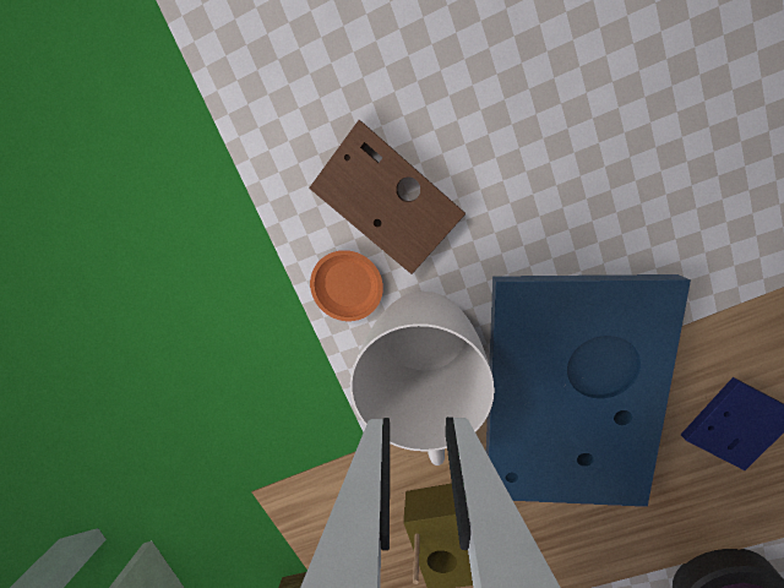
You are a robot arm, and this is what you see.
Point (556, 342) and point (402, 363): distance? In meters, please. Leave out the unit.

0.125

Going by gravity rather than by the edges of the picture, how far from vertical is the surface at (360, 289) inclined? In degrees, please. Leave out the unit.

90

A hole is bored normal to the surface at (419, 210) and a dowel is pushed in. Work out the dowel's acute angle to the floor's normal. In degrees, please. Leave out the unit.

0

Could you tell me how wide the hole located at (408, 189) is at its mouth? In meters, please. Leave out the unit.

0.018

